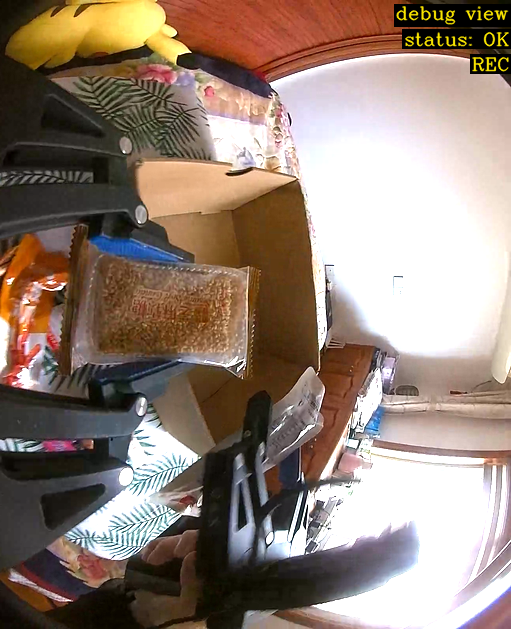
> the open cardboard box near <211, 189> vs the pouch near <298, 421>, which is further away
the open cardboard box
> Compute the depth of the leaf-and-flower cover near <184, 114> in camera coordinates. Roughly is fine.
26cm
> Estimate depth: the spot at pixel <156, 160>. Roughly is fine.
13cm
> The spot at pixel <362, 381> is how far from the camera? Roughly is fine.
165cm
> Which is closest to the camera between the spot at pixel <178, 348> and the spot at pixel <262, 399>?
the spot at pixel <178, 348>
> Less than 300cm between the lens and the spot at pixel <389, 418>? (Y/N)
Y
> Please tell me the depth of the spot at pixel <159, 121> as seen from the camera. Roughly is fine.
23cm
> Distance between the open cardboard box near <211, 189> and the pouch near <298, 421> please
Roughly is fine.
24cm
